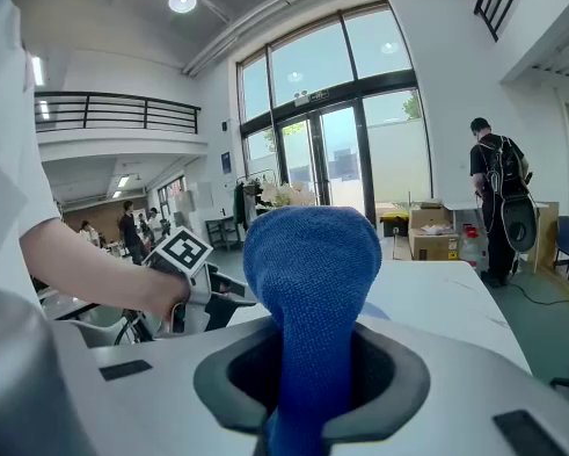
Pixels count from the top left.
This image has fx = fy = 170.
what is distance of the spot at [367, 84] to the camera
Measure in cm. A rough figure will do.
That's 206 centimeters.
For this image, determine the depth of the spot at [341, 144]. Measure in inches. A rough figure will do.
Approximately 103 inches.
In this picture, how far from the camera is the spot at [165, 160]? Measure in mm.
4334 millimeters from the camera.
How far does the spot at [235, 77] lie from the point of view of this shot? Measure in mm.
The camera is 3394 millimeters from the spot at [235, 77].
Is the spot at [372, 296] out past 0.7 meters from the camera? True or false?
False.
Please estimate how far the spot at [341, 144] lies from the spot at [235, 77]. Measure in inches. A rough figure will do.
That's roughly 124 inches.
